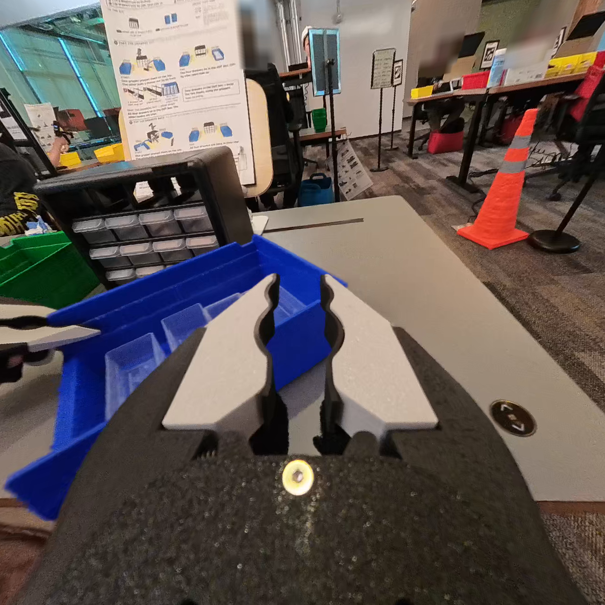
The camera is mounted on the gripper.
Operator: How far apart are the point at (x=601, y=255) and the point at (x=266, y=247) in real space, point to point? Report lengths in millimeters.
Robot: 2009
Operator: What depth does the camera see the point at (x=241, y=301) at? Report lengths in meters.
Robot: 0.109
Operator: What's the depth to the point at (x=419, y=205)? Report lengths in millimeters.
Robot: 2345
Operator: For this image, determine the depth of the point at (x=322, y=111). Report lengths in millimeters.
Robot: 2059
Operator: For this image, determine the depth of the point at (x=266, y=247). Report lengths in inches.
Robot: 15.1
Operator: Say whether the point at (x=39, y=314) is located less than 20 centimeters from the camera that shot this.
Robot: No
